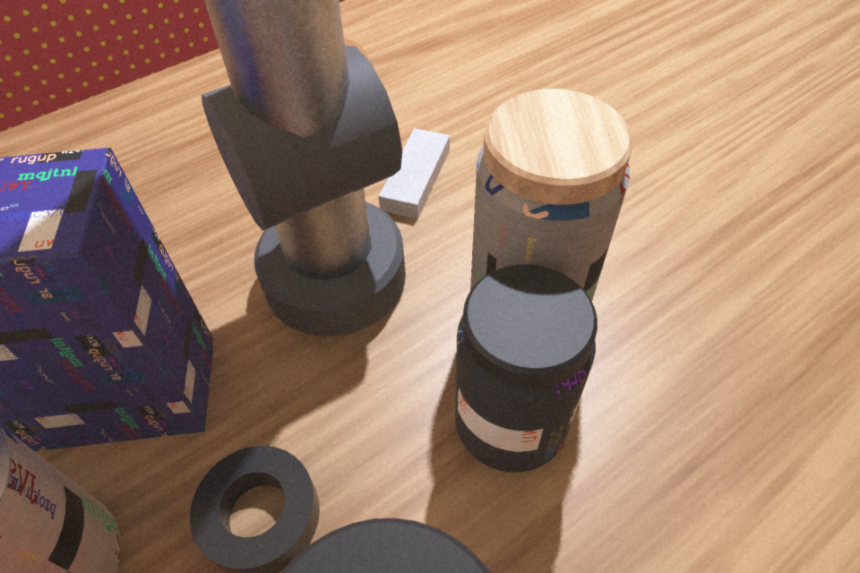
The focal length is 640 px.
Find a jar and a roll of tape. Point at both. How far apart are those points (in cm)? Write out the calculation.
Jar: pixel (521, 364), depth ≈ 25.6 cm
Roll of tape: pixel (227, 491), depth ≈ 32.0 cm
Offset in the image plane ≈ 15.6 cm
Depth offset = 32.0 − 25.6 = 6.4 cm
Total distance = √(offset in the image plane² + depth offset²) = √(15.6² + 6.4²) = 16.9 cm
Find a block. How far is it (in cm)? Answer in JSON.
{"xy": [415, 174], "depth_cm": 45.8}
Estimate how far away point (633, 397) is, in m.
0.364
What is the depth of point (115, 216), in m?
0.269
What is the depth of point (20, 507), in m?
0.239
